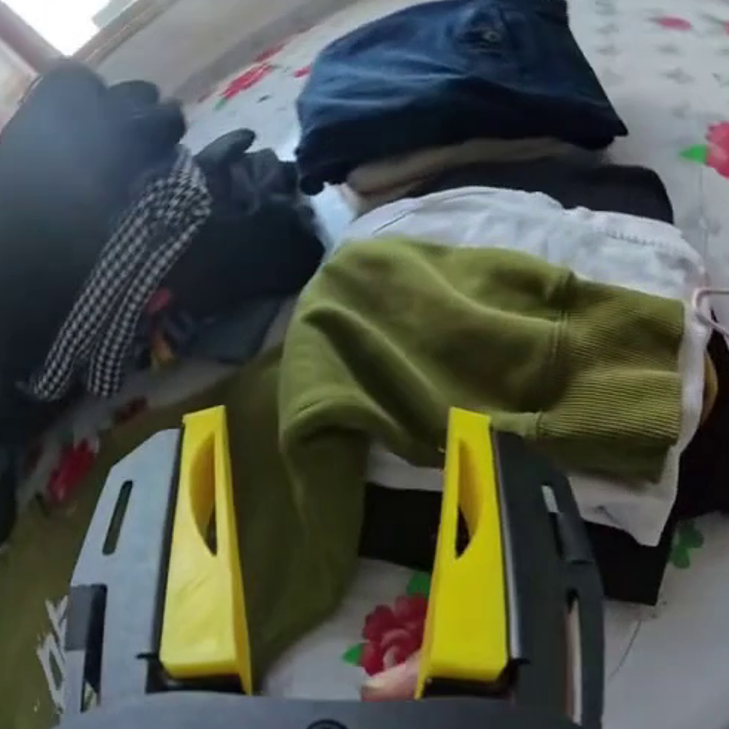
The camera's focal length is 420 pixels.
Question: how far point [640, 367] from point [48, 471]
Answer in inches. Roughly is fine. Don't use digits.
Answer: thirty-six inches

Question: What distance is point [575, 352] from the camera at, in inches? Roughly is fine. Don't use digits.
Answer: nine inches

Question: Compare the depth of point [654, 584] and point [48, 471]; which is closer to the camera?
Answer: point [654, 584]

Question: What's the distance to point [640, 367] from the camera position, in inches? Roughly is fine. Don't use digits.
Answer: nine inches

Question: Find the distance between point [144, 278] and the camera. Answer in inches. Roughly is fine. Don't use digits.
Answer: eighteen inches

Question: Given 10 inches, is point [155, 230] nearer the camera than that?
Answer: nope

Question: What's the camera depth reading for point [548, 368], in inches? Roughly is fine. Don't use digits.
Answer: nine inches

